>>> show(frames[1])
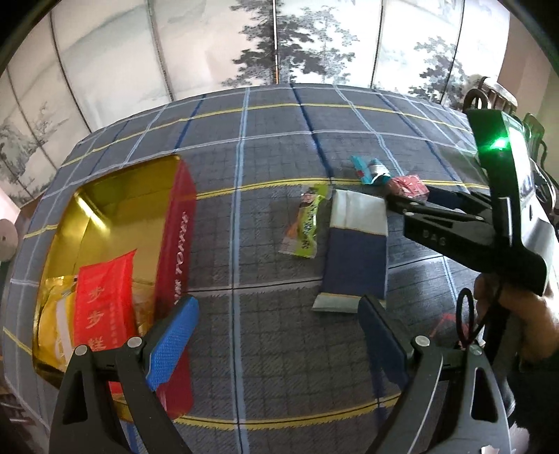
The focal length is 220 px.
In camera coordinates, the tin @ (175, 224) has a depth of 0.16 m.
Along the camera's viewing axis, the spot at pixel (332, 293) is 0.15 m out.
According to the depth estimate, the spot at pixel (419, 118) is 0.34 m from the camera.
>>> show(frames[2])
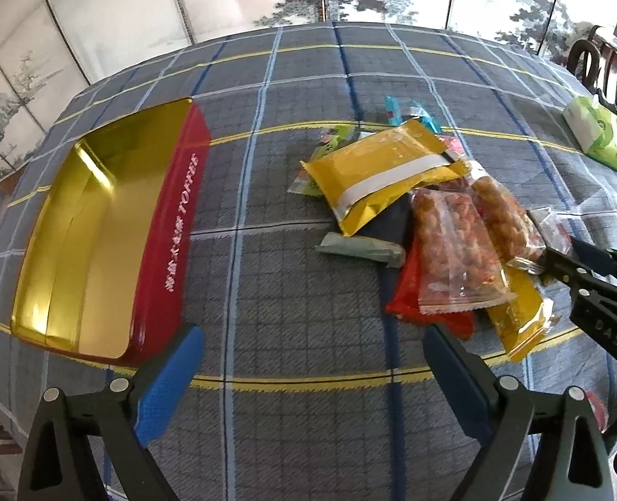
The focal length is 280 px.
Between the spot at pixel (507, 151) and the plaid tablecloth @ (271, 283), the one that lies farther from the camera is the spot at pixel (507, 151).
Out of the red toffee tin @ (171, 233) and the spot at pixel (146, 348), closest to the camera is the spot at pixel (146, 348).
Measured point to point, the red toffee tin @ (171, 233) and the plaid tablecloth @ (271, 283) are 0.08 m apart.
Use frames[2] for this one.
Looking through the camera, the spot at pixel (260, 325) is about 0.17 m away.
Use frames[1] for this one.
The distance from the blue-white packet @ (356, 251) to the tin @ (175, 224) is 0.15 m.
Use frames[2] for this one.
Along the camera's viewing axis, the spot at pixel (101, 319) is 0.18 m out.
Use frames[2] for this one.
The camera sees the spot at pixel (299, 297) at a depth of 0.18 m.
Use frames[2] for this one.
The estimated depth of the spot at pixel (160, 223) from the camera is 0.16 m.
